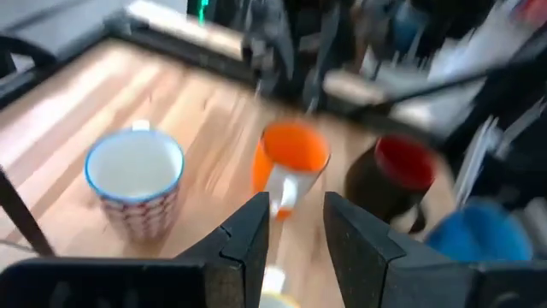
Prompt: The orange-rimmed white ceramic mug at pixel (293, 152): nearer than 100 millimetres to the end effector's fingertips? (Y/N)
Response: N.

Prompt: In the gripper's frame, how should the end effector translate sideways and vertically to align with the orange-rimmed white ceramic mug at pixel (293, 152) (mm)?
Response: Right: 12 millimetres, then down: 64 millimetres.

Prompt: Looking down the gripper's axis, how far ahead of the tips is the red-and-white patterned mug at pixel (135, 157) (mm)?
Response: 160 millimetres.

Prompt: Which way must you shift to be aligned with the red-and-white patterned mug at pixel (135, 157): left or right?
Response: Left.

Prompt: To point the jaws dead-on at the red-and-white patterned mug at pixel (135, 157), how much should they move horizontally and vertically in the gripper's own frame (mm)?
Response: Left: 150 millimetres, then down: 40 millimetres.

